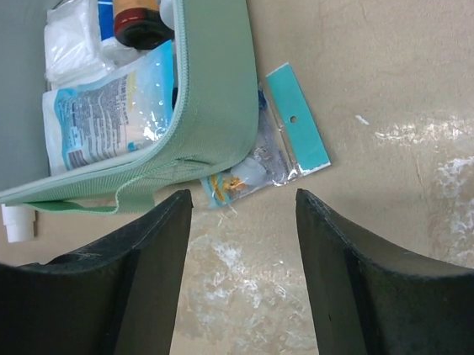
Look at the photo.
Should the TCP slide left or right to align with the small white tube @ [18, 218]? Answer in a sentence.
To bring the tool in line with the small white tube @ [18, 218], nudge it left.
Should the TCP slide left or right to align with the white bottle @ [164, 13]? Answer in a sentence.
To bring the tool in line with the white bottle @ [164, 13], nudge it left.
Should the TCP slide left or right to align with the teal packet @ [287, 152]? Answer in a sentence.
To bring the tool in line with the teal packet @ [287, 152], nudge it right.
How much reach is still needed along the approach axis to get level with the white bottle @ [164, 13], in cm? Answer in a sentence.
Along where the gripper points, the separation between its tips and the white bottle @ [164, 13] is 13.9 centimeters.
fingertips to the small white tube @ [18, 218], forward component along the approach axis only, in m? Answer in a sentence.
Along the gripper's pointing direction, the small white tube @ [18, 218] lies ahead of the fingertips by 0.099 meters.
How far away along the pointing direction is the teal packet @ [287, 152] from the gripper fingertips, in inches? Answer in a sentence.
In the pointing direction, the distance still to close between the jaws and the teal packet @ [287, 152] is 2.7 inches.
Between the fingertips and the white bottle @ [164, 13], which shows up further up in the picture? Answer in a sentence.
In the picture, the white bottle @ [164, 13] appears further up.
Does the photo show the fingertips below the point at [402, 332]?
No.
